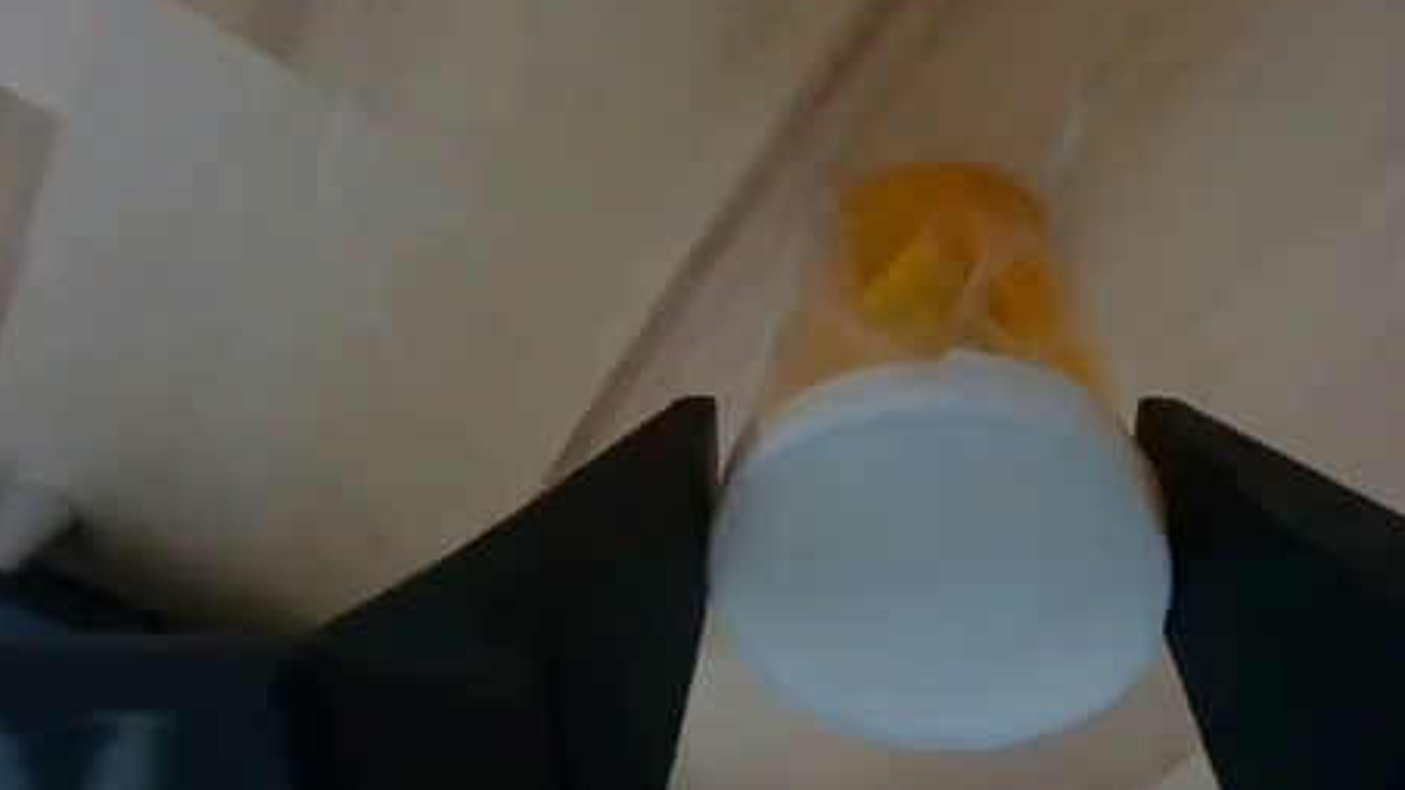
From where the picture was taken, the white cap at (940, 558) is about 95 mm away.
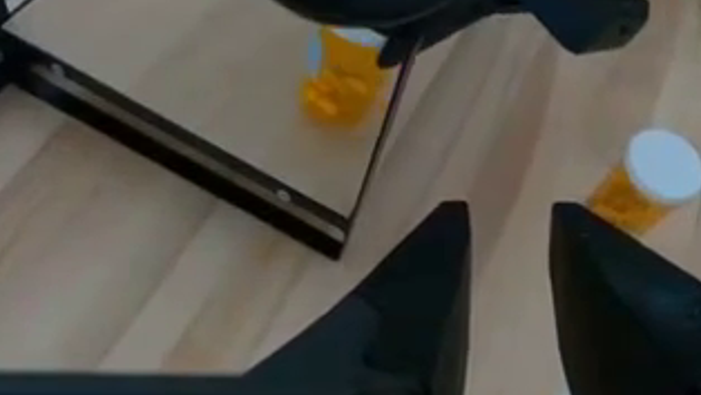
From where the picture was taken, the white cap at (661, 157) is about 395 mm away.
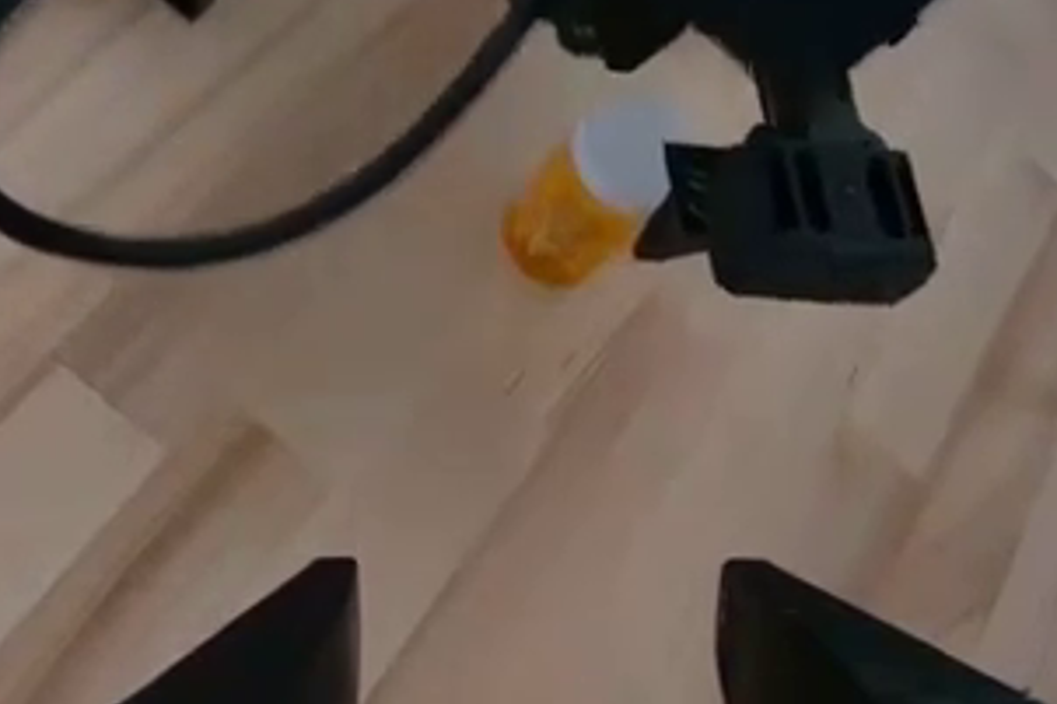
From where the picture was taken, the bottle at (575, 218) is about 368 mm away.
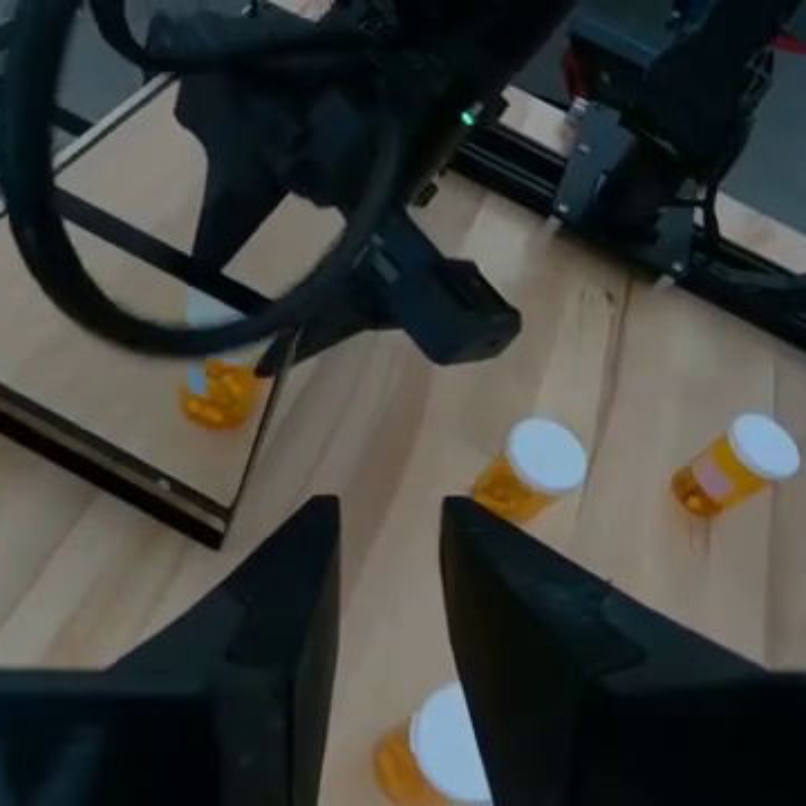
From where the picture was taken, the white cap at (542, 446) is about 395 mm away.
